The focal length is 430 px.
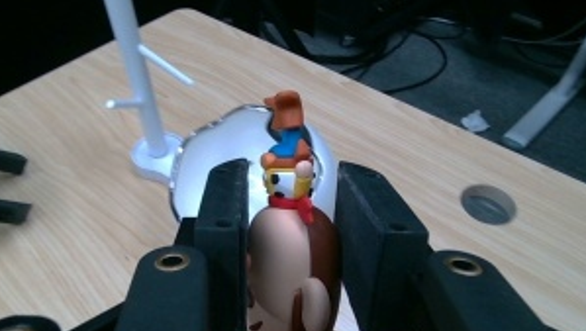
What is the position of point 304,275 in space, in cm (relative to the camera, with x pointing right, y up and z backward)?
(0.2, -2.5, -9.5)

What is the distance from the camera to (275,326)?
0.322 feet

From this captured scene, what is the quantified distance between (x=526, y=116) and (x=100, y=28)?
1341 millimetres

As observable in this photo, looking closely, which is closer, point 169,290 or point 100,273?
point 169,290

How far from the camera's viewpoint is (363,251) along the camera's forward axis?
0.288 feet

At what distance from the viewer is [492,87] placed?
160.0 cm

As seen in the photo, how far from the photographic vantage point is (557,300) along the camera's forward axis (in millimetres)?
349

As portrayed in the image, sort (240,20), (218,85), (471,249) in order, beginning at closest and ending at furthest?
1. (471,249)
2. (218,85)
3. (240,20)

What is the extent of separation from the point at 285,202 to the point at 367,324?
0.03 m

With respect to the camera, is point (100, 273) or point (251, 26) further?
point (251, 26)

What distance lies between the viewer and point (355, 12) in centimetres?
161.5

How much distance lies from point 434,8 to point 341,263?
2.04 m

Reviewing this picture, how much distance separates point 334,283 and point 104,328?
5.1cm

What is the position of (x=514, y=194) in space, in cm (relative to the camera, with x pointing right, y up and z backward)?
(21.1, -2.9, -42.6)

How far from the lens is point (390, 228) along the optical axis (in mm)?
80

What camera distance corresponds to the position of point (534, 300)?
348 mm

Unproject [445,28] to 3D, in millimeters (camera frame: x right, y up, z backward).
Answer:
(642, 580, -1884)

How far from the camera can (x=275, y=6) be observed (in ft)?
5.04

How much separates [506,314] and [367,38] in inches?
68.21

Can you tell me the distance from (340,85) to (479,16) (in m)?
1.32

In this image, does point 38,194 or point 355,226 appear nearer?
point 355,226

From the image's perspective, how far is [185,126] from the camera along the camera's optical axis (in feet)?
1.62

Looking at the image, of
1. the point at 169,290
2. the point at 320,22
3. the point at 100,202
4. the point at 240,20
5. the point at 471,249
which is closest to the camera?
the point at 169,290
